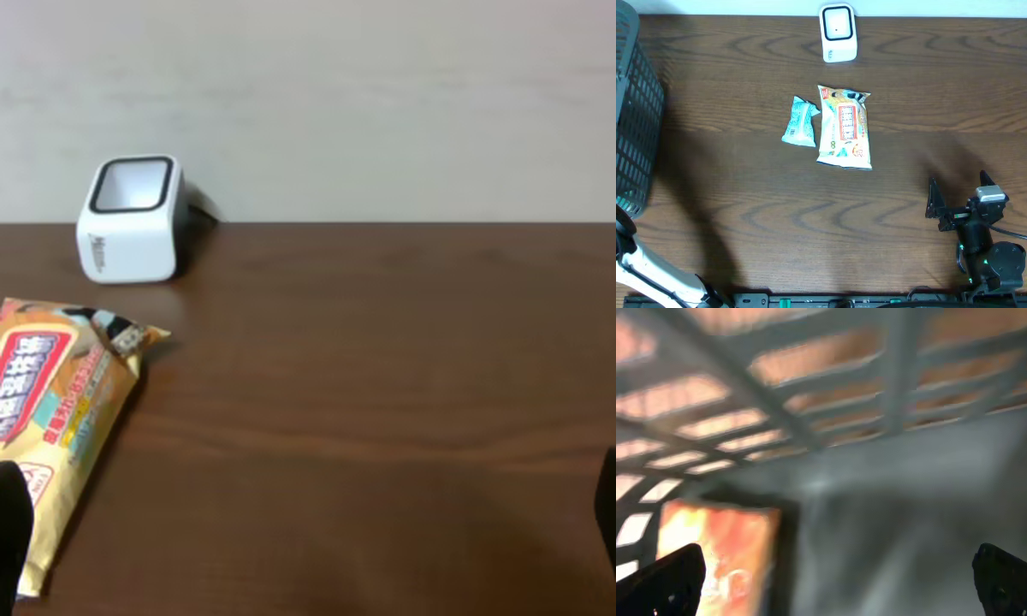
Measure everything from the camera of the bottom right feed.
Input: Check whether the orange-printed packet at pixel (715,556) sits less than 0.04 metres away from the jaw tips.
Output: nope
